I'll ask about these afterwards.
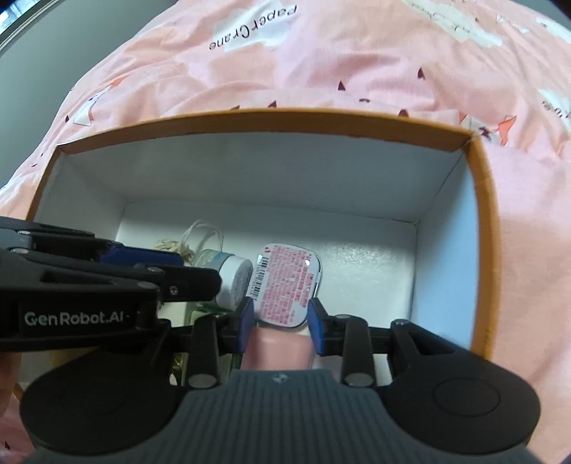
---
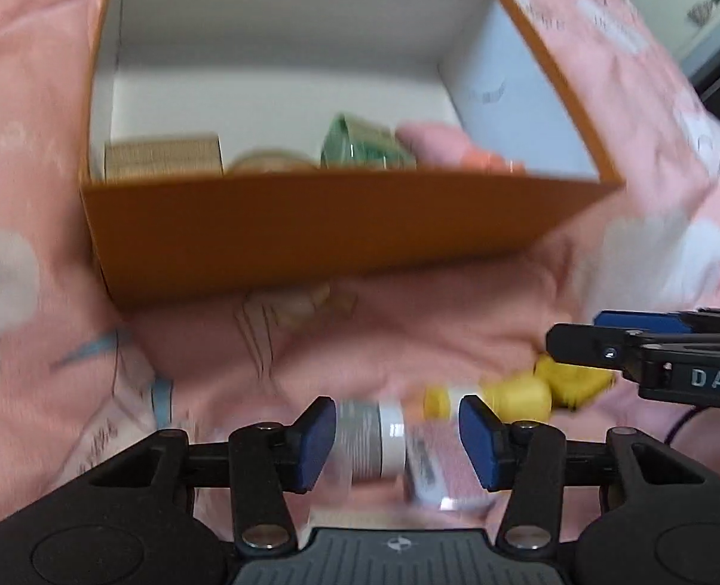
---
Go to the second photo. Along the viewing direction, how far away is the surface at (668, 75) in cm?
73.9
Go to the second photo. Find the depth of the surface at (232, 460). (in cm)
8.5
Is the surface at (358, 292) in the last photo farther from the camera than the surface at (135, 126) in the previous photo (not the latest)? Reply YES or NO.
YES
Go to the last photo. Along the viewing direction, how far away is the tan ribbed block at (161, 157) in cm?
18.7
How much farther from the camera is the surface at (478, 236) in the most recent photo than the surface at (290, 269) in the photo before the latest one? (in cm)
9.2
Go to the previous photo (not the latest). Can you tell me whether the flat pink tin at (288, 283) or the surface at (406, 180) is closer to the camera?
surface at (406, 180)
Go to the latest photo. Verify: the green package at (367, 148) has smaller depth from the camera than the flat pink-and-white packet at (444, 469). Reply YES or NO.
NO
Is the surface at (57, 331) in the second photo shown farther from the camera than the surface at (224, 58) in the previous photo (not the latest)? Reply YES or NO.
NO
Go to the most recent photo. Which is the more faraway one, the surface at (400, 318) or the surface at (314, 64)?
surface at (314, 64)
